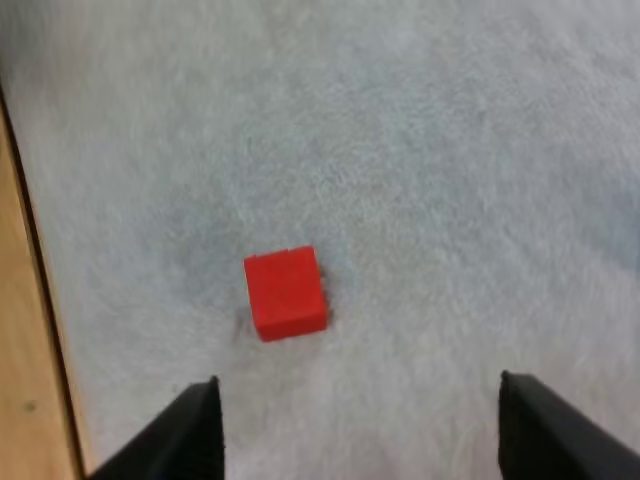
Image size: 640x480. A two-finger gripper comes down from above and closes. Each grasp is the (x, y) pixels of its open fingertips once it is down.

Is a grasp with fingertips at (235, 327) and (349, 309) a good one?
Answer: Yes

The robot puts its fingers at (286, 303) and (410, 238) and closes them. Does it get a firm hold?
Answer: No

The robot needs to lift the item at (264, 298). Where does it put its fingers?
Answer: [[237, 311], [341, 290]]

